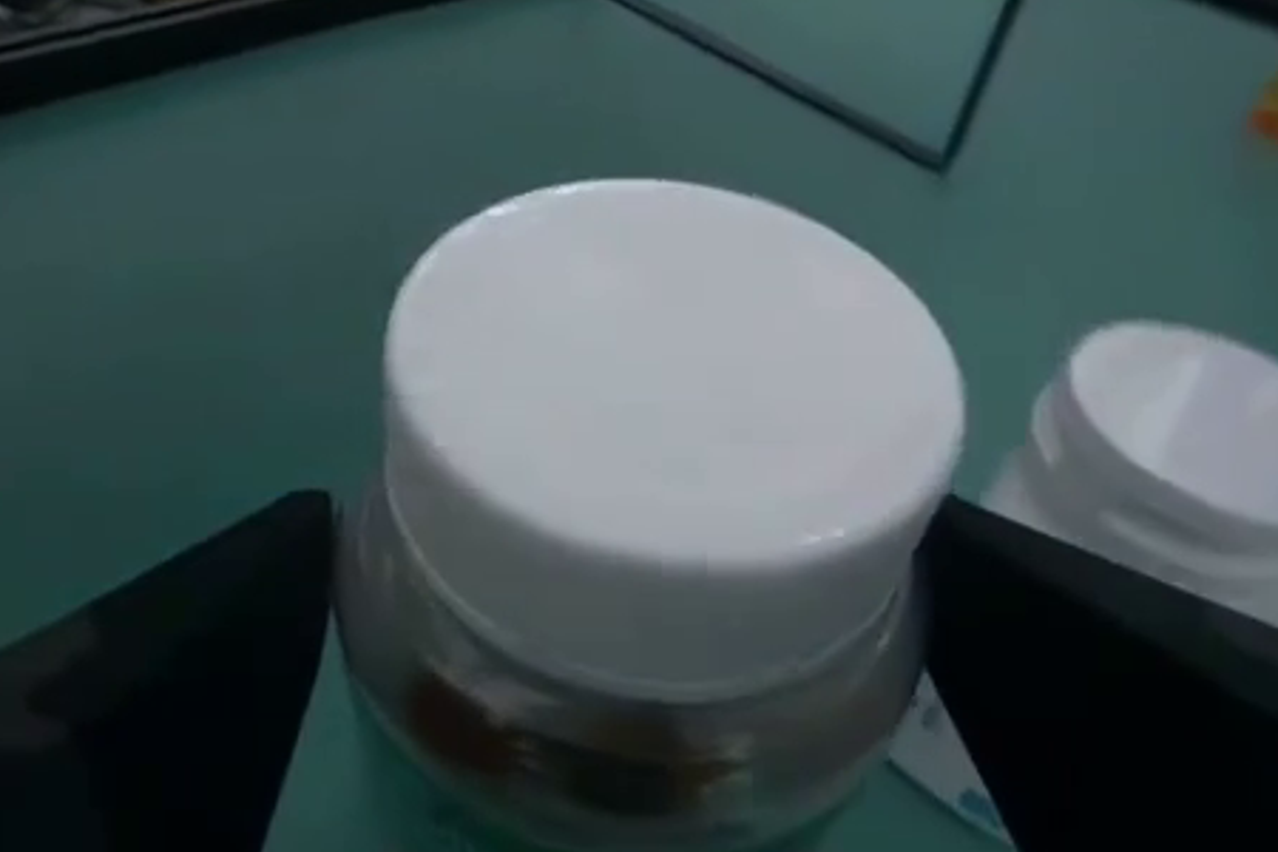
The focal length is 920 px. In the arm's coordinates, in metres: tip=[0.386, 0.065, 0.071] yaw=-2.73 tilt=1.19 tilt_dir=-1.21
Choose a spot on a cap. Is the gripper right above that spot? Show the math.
Cap: at (654, 396)
Going straight down, the gripper lands at: (618, 535)
Gap right in the image ≈ -0.004 m
Gap up in the image ≈ -0.012 m, ignoring height (the point only appears above the landing spot because of the viewpoint)
Image right, in the arm's axes = (cos(yaw), sin(yaw)) = (cos(-2.73), sin(-2.73)) = (-0.916, -0.400)
Image up, in the arm's axes = (-sin(yaw), cos(yaw)) = (0.400, -0.916)
Move = gap right × image right + gap up × image up = -0.004 × (-0.916, -0.400) + (-0.012) × (0.400, -0.916) = (-0.001, 0.013) m
New position = tip + move = (0.386, 0.065) + (-0.001, 0.013) = (0.385, 0.078) m
Length of the move = √((-0.001)² + 0.013²) = 0.013 m
Lined up (within 0.02 m)? 0.013 < 0.02, so yes
